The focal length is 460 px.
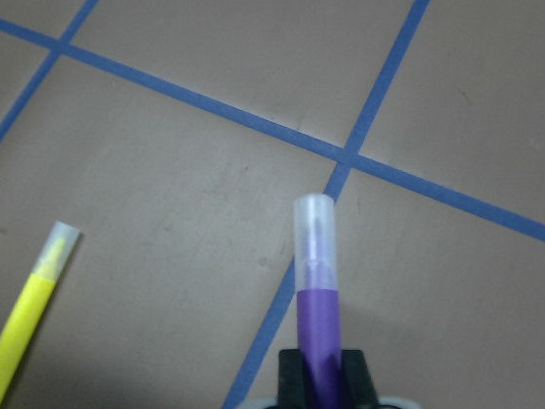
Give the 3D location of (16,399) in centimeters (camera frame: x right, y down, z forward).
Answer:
(-15.1, 11.6, 27.4)

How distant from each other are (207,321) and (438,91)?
0.206 metres

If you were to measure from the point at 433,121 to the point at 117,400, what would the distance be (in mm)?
255

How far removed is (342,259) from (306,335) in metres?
0.126

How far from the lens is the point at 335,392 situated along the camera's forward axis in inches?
5.50

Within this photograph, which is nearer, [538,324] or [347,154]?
[538,324]

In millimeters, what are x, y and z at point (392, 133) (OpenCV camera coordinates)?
(77, -46, 289)

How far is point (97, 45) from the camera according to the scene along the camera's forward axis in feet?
1.146

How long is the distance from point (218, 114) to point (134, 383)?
0.178 meters

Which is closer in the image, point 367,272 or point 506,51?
point 367,272

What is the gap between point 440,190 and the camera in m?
0.273

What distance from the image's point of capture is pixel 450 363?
24.2 cm

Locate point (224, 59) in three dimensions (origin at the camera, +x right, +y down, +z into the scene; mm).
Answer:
(-34, -104, 327)

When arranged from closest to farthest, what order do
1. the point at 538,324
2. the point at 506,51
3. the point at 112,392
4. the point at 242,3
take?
1. the point at 538,324
2. the point at 112,392
3. the point at 506,51
4. the point at 242,3

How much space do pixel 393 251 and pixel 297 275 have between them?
12.0 centimetres

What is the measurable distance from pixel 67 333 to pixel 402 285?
0.204m

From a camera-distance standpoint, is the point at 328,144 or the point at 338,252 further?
the point at 328,144

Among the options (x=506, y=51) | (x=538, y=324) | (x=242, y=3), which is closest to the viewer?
(x=538, y=324)

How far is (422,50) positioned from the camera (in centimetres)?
30.5

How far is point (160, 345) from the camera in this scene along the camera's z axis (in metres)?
0.270

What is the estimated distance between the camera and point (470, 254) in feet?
0.846

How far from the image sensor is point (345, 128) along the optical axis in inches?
11.64

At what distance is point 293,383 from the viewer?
5.15 inches
